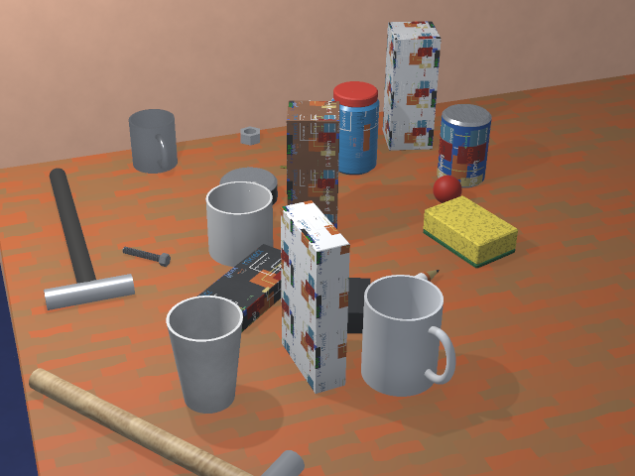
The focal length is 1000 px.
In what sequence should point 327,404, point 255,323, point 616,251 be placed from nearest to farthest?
point 327,404
point 255,323
point 616,251

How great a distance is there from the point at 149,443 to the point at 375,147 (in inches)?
26.81

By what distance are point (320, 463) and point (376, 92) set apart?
661mm

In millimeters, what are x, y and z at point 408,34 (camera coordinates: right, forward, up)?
(140, 1547, 315)

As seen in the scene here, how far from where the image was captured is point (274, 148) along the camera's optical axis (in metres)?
1.635

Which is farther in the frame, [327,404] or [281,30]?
[281,30]

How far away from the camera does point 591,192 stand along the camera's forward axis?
1.520 meters

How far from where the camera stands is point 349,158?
5.047 feet

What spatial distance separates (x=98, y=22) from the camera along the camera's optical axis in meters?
1.781

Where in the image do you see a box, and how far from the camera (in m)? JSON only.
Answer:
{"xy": [315, 295], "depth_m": 1.056}

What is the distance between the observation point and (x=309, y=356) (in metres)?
1.117

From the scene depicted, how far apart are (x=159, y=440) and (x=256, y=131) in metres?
0.734

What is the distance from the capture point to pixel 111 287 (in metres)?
1.261

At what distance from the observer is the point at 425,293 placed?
3.733 feet

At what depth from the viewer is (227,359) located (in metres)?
1.058

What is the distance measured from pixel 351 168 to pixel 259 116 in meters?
0.493

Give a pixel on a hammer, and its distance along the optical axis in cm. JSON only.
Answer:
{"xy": [79, 258], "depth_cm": 130.8}

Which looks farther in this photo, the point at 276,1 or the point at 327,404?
the point at 276,1

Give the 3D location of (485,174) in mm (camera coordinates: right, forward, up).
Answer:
(263, 1567, 100)

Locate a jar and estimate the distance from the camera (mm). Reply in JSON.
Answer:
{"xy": [357, 126], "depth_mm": 1509}

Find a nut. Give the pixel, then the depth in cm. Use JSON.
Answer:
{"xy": [250, 136], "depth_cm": 163.4}
